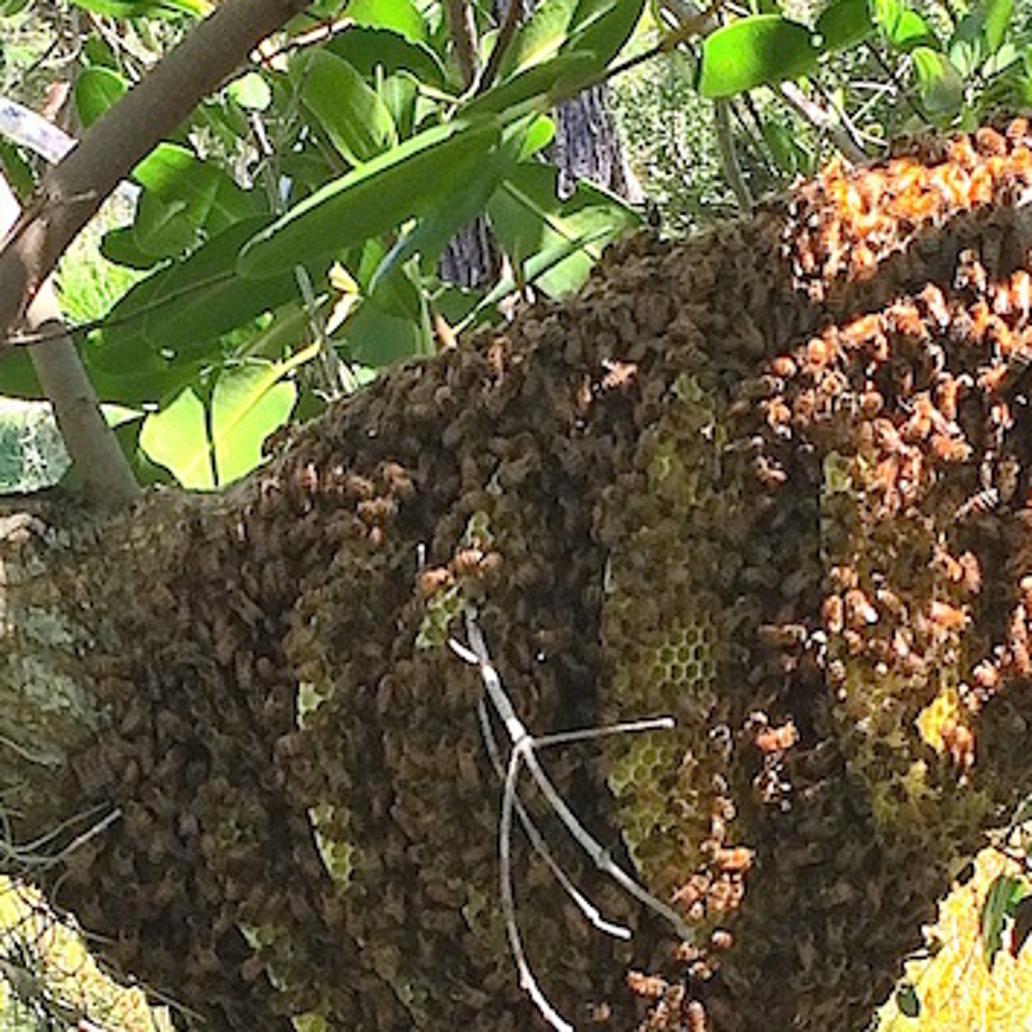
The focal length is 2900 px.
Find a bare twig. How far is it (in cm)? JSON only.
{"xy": [559, 809], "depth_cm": 86.7}
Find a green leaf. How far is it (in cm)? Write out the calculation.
Position in the image: (370, 199)
Edge pixels: (239, 271), (498, 126)
Size in pixels = sqrt((498 - 239)^2 + (271 - 126)^2) = 297 px
Physical size: about 8.2 cm
Distance = focal length * physical size / size in pixels = 2900 * 8.2 / 297 = 80.1 cm
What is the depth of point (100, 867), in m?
0.957
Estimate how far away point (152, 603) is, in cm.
94.6
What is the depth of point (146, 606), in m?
0.948
